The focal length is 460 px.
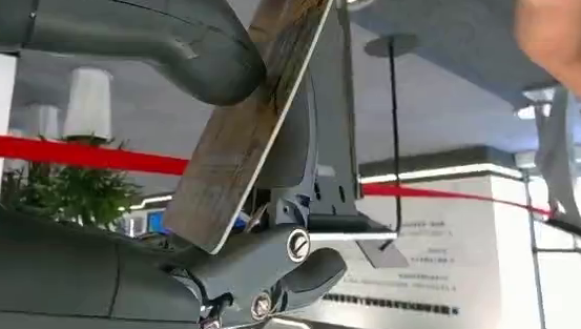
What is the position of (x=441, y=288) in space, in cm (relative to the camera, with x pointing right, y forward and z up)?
(177.0, 558.9, -146.0)

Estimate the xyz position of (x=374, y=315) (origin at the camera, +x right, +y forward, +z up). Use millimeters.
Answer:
(1085, 6155, -1982)

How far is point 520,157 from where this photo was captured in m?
5.840

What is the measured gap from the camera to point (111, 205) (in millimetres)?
2761

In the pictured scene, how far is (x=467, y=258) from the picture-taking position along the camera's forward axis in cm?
545.2

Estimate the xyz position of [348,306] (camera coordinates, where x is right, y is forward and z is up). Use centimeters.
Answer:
(78.1, 645.6, -195.8)

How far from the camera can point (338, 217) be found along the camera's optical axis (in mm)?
1288

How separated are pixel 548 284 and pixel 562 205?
326.9cm

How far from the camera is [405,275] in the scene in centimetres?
590.4

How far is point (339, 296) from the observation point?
6.587m

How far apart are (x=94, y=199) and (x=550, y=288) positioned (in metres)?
5.535

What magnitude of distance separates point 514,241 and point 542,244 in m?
0.709

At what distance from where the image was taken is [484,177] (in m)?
5.429

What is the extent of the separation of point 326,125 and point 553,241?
221.90 inches

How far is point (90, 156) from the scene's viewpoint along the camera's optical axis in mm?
1090

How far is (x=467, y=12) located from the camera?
7.337 feet
